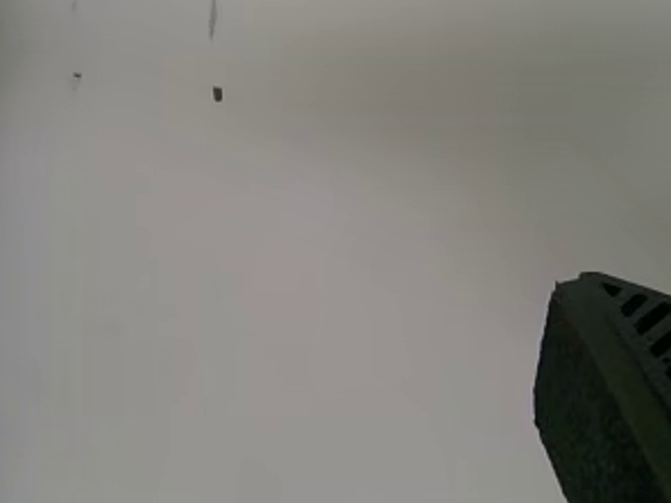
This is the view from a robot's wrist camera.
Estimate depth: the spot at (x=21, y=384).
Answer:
I'd estimate 32.2 cm.
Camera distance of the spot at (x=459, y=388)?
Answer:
Depth: 35.9 cm.
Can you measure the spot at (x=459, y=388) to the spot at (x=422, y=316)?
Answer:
Looks like 3.2 cm.
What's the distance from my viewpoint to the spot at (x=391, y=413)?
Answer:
About 35.0 cm from the camera.
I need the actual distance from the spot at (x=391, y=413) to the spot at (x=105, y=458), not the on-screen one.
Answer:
Approximately 11.0 cm.
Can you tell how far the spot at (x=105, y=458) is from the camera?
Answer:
Around 32.3 cm.
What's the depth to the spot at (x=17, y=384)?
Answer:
Approximately 32.1 cm.
